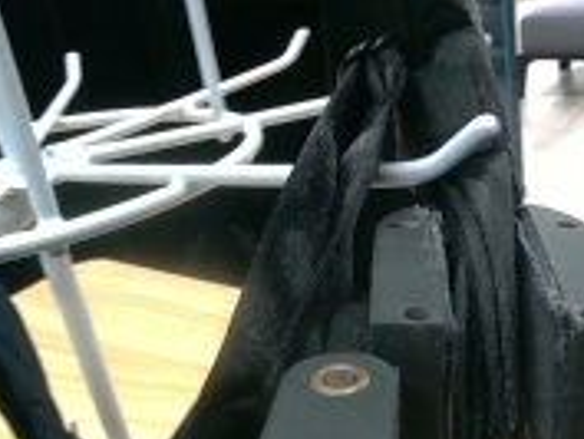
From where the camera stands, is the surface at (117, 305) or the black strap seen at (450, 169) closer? The black strap seen at (450, 169)
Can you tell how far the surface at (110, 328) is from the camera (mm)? Approximately 526 mm
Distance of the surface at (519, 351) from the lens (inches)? Approximately 3.5 in
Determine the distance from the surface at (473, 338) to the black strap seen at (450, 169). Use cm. Approximately 2.9 cm
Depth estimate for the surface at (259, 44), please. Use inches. Approximately 56.9 in
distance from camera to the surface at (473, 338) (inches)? Approximately 3.5 in
